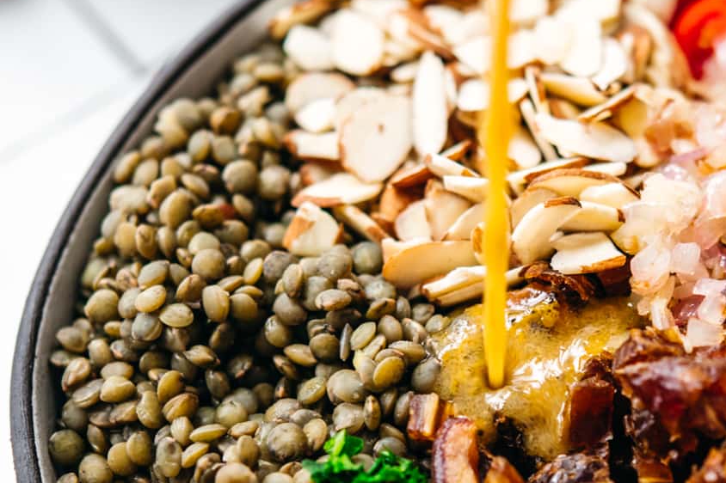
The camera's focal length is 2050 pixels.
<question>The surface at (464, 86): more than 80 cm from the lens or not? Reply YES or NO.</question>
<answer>NO</answer>
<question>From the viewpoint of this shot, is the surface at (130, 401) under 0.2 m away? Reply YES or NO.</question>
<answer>NO</answer>
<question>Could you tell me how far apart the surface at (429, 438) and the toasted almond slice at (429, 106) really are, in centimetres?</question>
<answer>Straight line: 8.5 cm.</answer>
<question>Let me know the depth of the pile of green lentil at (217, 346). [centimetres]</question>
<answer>43.5 cm from the camera.</answer>
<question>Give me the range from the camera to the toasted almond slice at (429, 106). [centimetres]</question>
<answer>It's 46.6 cm away.</answer>
